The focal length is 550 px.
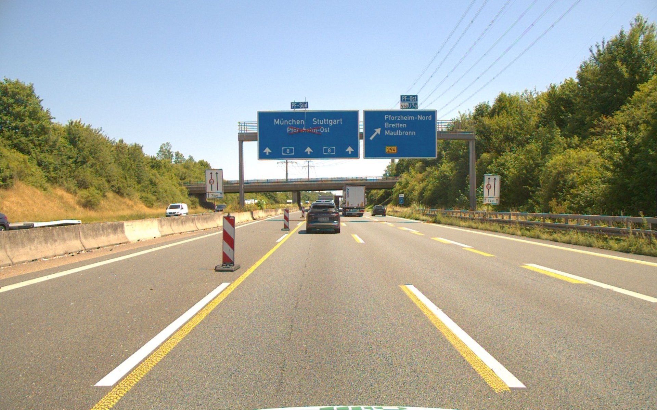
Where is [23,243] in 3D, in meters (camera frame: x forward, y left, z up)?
(14.06, 7.90, -1.01)

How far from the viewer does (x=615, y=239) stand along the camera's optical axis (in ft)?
69.6

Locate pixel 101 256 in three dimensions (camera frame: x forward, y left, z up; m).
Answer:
(15.93, 6.71, -1.50)

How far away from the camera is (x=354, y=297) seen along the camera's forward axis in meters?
9.22

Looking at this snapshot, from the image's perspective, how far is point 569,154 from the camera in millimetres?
34187

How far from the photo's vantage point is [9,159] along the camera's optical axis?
6184 centimetres

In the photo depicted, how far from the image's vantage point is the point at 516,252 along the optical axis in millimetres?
18832

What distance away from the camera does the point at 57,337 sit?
21.0 ft

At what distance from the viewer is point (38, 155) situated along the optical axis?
69404 millimetres

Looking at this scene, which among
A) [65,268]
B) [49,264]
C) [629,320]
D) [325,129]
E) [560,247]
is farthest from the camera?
[325,129]

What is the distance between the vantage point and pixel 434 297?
362 inches

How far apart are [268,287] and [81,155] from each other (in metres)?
78.6

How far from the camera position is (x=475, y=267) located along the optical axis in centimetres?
1416

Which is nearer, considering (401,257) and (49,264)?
(49,264)

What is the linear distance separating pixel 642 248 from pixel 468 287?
445 inches

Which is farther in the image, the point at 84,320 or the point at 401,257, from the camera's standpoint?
the point at 401,257

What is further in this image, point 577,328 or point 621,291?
point 621,291

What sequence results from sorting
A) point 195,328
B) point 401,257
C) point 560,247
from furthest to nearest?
point 560,247 > point 401,257 > point 195,328

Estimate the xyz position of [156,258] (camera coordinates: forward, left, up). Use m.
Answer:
(15.38, 4.92, -1.51)

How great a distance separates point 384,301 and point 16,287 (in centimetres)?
662

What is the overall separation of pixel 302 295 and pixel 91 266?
6.57 meters

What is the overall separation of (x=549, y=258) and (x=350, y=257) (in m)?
5.96

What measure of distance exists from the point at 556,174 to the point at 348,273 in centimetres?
2599
